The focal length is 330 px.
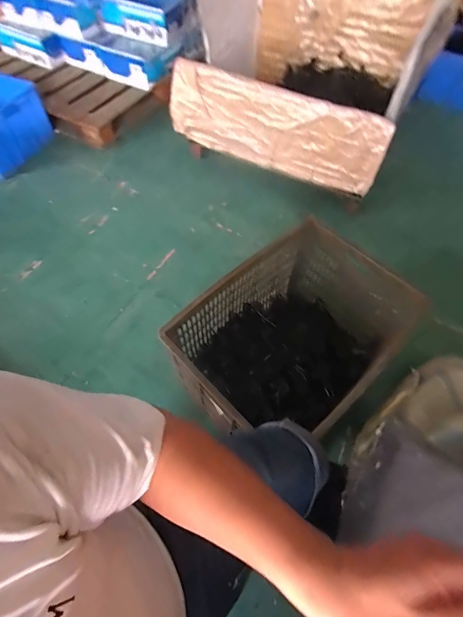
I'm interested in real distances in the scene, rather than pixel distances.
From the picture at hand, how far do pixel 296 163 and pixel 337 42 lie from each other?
0.789 m

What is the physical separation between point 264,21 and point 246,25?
1.208ft

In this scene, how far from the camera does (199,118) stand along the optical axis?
161.9 centimetres

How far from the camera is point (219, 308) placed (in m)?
1.064

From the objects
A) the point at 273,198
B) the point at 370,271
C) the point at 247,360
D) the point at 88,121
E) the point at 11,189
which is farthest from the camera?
the point at 273,198

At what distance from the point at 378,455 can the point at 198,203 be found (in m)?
1.974

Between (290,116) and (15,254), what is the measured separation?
141.2 centimetres

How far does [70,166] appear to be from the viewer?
1.763 meters

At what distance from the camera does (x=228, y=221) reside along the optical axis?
2.317 meters

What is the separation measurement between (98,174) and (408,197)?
2217mm

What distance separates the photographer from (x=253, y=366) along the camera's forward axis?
1021mm

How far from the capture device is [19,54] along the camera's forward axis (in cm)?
188.4

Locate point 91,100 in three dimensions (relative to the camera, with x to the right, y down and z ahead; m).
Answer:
(-0.803, -1.196, 1.874)

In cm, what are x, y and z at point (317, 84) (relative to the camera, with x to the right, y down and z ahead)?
(47.2, -122.8, 178.9)

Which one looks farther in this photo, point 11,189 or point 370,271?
point 11,189

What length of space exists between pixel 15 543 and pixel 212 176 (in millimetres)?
2106

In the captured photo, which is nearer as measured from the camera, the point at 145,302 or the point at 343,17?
the point at 145,302

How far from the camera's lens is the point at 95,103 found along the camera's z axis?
1892 mm

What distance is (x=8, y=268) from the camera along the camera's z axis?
155.7 cm

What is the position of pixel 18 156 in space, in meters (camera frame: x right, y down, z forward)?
(-1.117, -0.797, 1.715)

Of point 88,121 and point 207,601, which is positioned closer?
point 207,601

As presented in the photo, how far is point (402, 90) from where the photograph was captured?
121.7 cm

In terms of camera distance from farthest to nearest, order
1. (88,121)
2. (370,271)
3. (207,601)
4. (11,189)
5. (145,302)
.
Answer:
(88,121), (11,189), (145,302), (370,271), (207,601)
